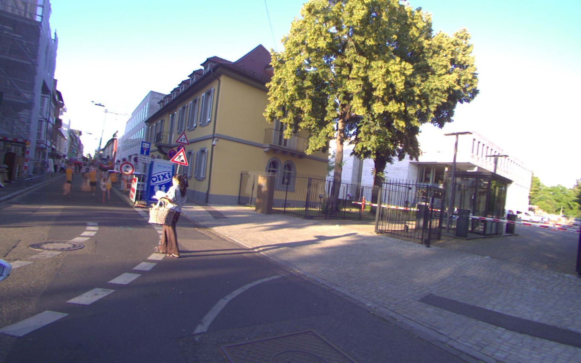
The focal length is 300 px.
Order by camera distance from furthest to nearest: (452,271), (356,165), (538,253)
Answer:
(356,165)
(538,253)
(452,271)

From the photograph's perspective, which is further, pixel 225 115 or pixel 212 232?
pixel 225 115

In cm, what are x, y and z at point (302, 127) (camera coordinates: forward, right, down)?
(1977, 69, -396)

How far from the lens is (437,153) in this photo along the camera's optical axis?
49.6m

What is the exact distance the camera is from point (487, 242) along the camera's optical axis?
41.8 ft

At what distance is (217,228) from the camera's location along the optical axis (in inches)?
416

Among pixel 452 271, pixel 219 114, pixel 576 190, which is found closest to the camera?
pixel 452 271

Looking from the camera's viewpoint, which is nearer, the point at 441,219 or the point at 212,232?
the point at 212,232

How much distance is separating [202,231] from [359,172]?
57387 millimetres

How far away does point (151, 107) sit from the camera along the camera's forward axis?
134ft

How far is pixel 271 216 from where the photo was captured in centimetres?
1498

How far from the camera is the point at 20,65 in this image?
15542mm

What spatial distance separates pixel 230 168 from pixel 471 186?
3720 centimetres

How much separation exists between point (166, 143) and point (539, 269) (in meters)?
29.8

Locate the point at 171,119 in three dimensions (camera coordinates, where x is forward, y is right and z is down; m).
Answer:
(29.06, -11.72, -6.57)

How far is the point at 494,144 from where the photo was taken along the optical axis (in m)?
54.1

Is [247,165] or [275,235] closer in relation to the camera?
[275,235]

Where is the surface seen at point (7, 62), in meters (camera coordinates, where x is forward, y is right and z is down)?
(15.83, -15.09, -6.51)

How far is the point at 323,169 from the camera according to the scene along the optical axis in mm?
25179

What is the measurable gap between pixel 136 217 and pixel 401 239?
9.62m

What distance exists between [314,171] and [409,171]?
114ft

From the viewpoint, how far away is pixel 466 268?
288 inches

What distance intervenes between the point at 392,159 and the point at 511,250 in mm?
11603
